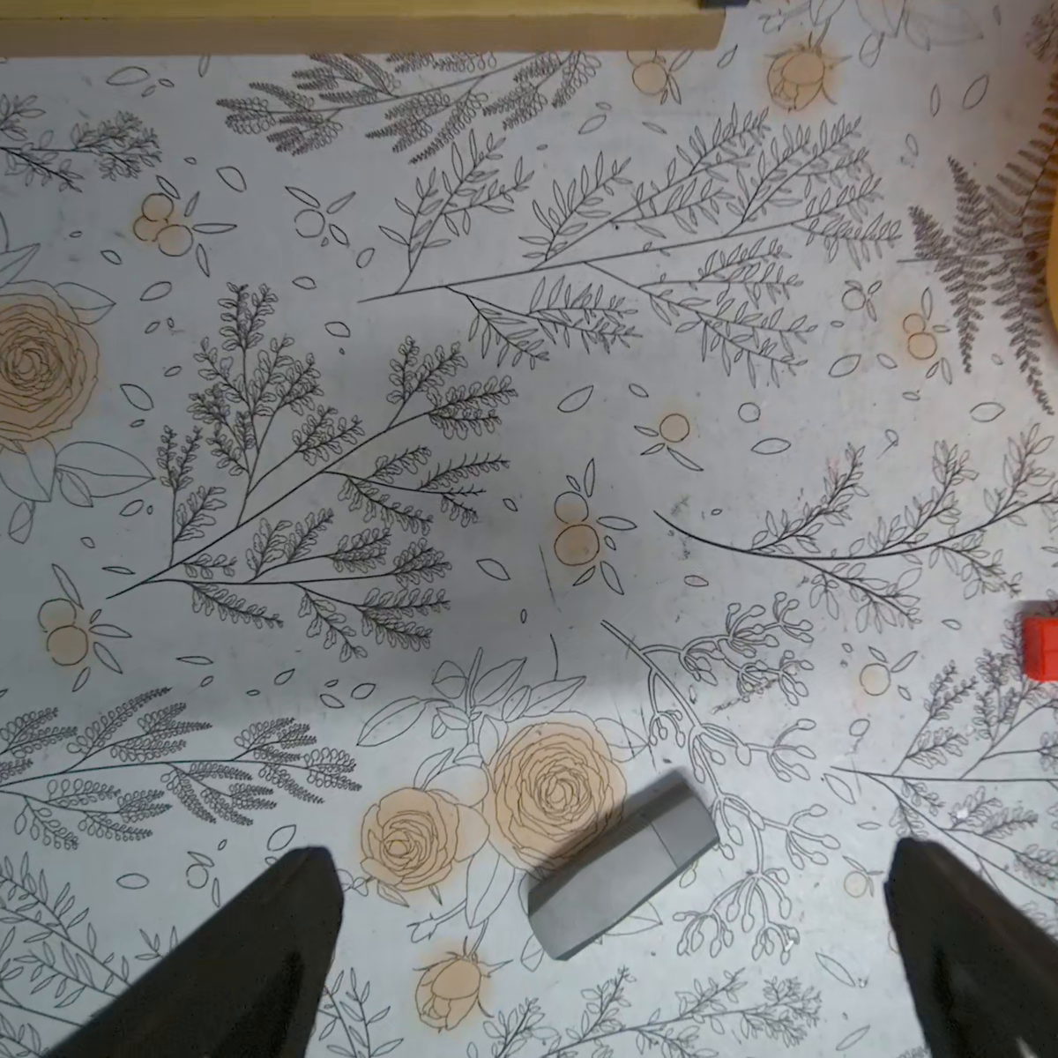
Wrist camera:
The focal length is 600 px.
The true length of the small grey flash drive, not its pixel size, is 5.4 cm.
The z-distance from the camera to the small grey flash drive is 15.8 cm.
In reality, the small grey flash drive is 2.0 cm wide.
